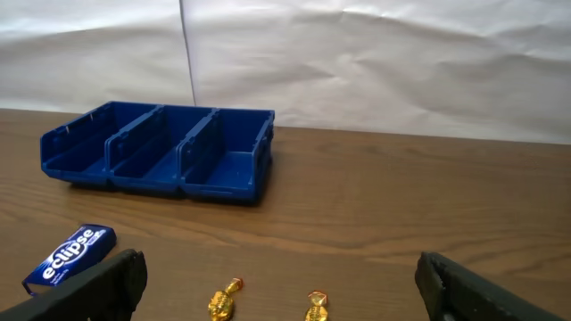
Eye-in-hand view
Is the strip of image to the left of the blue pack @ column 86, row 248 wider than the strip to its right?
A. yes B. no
B
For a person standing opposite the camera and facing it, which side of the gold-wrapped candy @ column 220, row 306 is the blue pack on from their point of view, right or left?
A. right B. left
A
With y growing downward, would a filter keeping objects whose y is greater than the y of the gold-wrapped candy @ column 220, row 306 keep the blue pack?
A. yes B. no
B
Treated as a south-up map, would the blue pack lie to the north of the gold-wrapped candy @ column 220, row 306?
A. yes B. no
B
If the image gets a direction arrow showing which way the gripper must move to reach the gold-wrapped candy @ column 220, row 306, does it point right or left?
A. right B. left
B
